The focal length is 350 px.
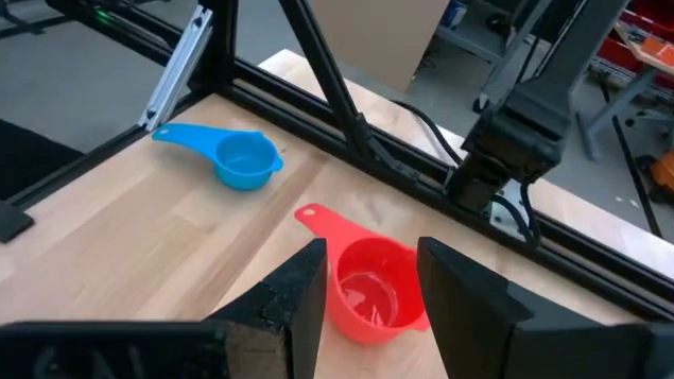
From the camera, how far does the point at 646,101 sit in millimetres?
3214

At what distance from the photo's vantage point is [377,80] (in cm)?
216.4

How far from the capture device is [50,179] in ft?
1.022

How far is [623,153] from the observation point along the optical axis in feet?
8.742

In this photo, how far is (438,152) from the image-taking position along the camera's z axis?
1.665 feet

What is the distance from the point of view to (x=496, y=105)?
0.346 metres

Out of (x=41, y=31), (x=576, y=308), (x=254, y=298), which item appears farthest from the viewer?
(x=41, y=31)

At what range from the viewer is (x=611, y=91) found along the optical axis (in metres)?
3.366

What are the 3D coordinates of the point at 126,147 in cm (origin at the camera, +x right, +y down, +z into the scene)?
(-22.6, -4.6, 36.6)

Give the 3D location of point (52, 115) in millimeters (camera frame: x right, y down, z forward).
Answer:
(-1052, -275, 1258)

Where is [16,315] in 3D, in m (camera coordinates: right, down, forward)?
(-0.227, 0.089, 0.240)

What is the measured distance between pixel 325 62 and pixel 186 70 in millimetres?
158

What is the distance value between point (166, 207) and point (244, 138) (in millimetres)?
107

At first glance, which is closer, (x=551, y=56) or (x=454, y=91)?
(x=551, y=56)

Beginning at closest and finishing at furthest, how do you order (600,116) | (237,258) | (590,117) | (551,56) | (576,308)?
(237,258) → (551,56) → (576,308) → (600,116) → (590,117)

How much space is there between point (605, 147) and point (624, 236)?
9.049 feet

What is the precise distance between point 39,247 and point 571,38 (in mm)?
527

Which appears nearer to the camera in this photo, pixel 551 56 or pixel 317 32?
pixel 551 56

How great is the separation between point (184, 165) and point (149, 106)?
0.256 feet

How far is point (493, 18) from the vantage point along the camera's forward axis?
2368 mm

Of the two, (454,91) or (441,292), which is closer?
(441,292)

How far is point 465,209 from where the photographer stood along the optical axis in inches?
16.38

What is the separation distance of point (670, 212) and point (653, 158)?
557mm
